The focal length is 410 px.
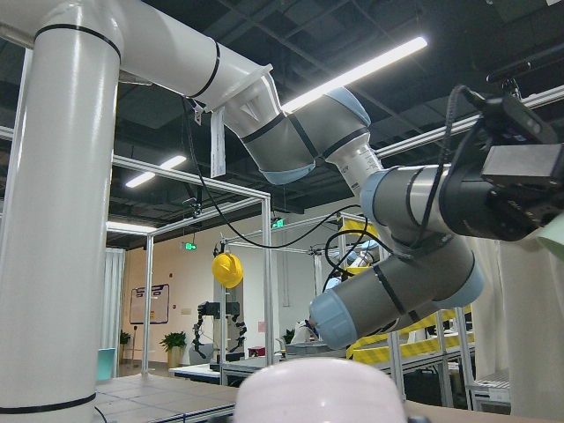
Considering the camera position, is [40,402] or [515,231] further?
[40,402]

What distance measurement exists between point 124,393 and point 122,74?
5.512 ft

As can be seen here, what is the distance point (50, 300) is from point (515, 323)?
5.896 ft

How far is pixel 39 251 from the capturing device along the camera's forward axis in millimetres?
513

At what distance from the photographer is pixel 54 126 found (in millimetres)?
548

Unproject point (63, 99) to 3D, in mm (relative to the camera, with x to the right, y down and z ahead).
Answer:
(-301, -153, 559)

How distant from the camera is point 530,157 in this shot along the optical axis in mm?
342

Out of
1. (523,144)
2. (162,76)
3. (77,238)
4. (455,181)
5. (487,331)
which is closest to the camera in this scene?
(523,144)

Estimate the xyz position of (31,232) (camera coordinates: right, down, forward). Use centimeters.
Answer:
(-32.0, 2.8, 51.8)

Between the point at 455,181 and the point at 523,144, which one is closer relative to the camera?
the point at 523,144

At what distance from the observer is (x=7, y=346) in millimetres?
492

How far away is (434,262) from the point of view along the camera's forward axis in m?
0.520

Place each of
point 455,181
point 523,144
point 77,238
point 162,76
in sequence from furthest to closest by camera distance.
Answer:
1. point 162,76
2. point 77,238
3. point 455,181
4. point 523,144

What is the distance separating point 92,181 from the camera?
557 millimetres

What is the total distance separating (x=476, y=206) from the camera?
402 mm

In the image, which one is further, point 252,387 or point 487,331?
point 487,331

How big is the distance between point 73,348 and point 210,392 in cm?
151.9

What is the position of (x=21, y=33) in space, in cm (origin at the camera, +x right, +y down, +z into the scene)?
(-39.6, -26.7, 61.4)

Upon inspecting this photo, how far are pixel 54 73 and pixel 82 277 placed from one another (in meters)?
0.286

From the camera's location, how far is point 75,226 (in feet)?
1.746

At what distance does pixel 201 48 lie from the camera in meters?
0.744

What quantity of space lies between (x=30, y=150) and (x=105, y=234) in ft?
0.483

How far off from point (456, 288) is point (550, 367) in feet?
4.829
